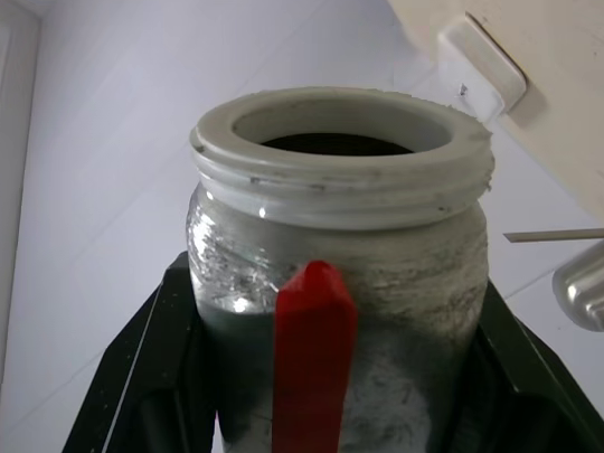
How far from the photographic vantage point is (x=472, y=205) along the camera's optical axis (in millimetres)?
62

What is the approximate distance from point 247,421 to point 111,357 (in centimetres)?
2.3

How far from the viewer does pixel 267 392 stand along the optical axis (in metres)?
0.063

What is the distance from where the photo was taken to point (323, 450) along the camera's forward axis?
0.214ft

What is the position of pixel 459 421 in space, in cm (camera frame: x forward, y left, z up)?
(7.0, -2.5, -3.1)

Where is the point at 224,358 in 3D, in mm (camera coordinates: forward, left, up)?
(65, 12, -20)

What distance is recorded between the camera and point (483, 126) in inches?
2.61

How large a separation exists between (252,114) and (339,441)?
5.0 cm

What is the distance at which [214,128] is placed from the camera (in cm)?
6.4

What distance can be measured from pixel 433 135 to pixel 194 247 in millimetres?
40

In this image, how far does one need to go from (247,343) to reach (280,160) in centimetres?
2.6

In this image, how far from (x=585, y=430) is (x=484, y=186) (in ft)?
0.113

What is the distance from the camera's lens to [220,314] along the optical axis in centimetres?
6.2

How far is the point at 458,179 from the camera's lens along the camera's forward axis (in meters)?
0.057

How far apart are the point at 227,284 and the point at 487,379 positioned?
3.9 centimetres

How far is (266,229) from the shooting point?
0.187 ft

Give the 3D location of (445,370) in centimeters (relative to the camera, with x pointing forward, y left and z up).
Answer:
(6.3, -2.0, -2.1)

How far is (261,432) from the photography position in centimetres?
6.7
